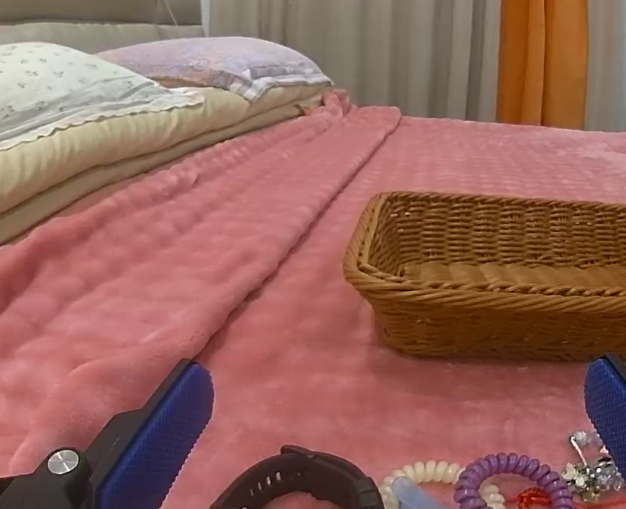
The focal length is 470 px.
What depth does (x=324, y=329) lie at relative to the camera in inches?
12.35

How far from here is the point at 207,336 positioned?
0.934ft

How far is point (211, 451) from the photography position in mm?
212

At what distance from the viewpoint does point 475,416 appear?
0.224 metres

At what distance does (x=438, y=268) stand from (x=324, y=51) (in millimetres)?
1876

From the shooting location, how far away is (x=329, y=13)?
1929mm

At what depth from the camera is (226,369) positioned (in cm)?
27.4

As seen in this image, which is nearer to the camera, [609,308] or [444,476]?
[444,476]

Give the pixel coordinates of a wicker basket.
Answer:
[552,283]

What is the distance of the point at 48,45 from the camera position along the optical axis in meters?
0.535

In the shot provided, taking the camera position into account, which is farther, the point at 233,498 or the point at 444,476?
the point at 444,476

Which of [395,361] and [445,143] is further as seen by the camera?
[445,143]

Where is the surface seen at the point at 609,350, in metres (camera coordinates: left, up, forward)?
(-0.181, -0.063, 0.243)

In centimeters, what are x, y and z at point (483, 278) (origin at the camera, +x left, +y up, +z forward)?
(-13.6, -2.0, 35.6)

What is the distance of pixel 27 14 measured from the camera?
0.857m

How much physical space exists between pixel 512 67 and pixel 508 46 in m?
0.099

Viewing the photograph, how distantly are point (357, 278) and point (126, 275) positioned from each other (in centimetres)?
22.1

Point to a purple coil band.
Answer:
[511,497]

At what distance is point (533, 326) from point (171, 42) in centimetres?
99.0
